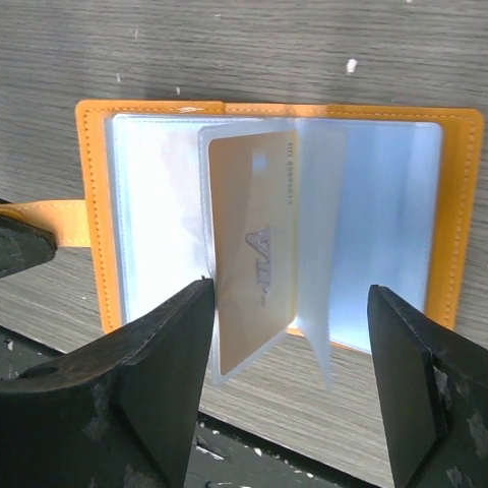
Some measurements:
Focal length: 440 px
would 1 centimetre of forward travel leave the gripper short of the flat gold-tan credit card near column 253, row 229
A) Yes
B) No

A

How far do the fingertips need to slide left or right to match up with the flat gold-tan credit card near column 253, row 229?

Left: 1.2 centimetres

